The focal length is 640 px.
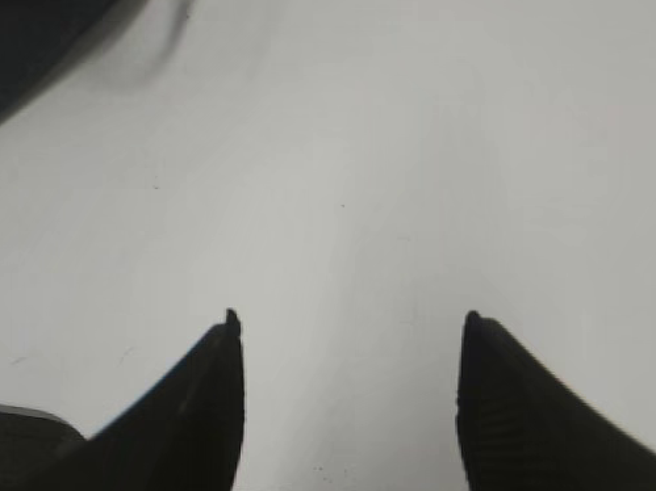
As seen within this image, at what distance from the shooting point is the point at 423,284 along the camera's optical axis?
370 mm

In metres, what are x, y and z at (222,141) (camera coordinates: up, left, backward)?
(0.068, 0.068, -0.422)

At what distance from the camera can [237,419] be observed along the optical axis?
11.4 cm

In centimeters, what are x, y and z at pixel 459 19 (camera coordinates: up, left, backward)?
(17.2, -10.0, -48.2)

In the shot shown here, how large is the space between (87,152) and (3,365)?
14.0cm

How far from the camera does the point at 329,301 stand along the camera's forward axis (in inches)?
14.33

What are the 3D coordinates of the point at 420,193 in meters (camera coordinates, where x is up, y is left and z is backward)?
(0.033, -0.058, -0.402)

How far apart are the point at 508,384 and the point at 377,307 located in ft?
0.89

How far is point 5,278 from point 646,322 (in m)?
0.36

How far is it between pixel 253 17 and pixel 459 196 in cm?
21.2

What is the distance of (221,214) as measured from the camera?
392mm

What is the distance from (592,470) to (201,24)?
0.46 metres

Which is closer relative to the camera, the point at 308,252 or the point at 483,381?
the point at 483,381

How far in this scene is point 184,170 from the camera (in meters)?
0.41

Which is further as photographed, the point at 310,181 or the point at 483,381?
the point at 310,181

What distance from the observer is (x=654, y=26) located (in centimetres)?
47.9

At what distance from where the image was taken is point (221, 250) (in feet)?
1.25

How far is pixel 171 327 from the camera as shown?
14.00 inches

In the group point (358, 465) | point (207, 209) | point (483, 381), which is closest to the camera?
point (483, 381)

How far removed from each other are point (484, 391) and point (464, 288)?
27.1 cm

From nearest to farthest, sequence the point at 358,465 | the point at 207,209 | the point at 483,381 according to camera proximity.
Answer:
the point at 483,381 → the point at 358,465 → the point at 207,209

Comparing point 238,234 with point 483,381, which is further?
point 238,234

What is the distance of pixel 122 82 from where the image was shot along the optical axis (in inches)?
17.57
